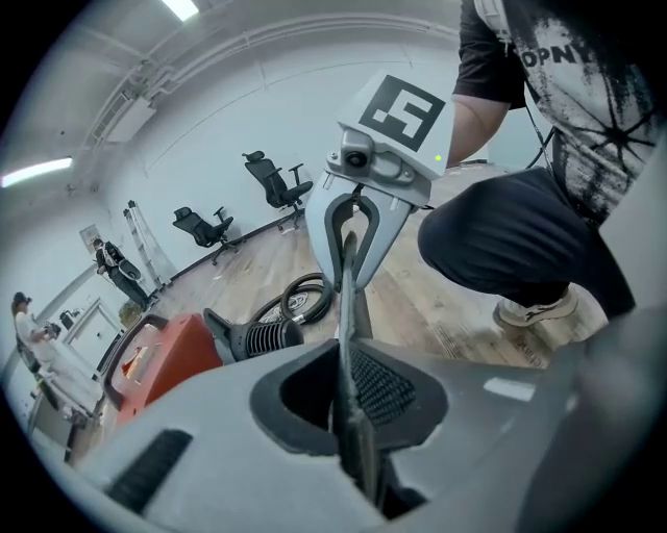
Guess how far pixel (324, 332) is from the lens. About 59.2cm.
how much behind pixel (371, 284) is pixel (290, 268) Roughly 40.7cm.
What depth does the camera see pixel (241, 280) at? Maybe 127.4cm.
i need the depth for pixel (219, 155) Close to 186.2cm.
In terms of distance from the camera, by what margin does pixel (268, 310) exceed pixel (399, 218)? About 63.1cm further away.
